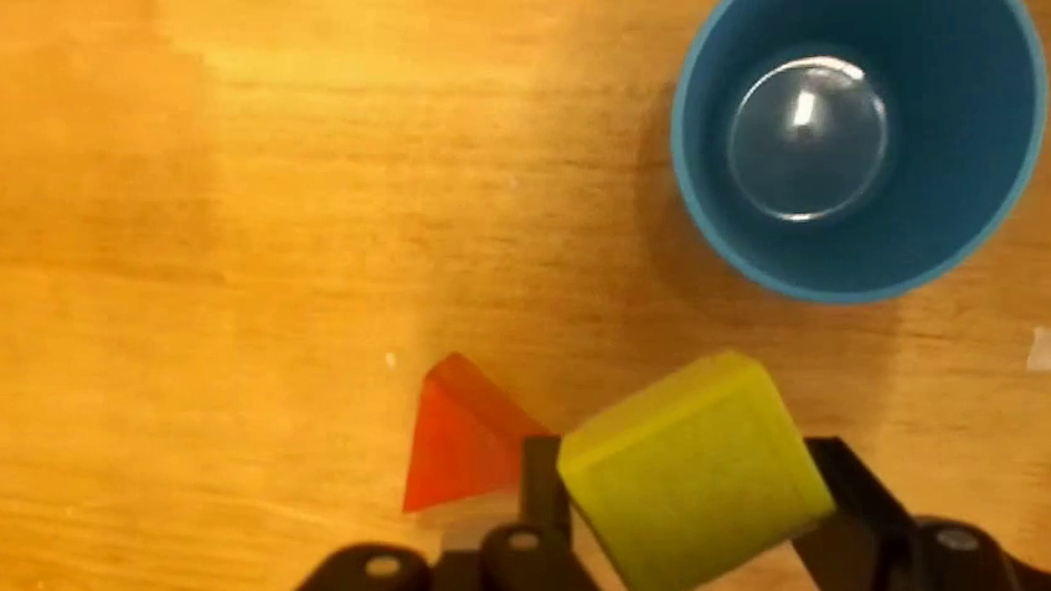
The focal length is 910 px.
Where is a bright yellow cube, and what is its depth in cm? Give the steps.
Pixel: (688, 469)
Endpoints: (593, 529), (793, 422)
Span in pixels = √((793 - 593)² + (529 - 422)²) = 227 px
True span ≈ 3.6 cm
Depth = focal length · true span / span in pixels = 910 · 3.6 / 227 = 14.4 cm
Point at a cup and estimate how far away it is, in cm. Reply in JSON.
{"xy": [864, 78], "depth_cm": 26.9}
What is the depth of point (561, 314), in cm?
30.6
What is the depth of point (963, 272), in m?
0.281
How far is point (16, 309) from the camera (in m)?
0.344
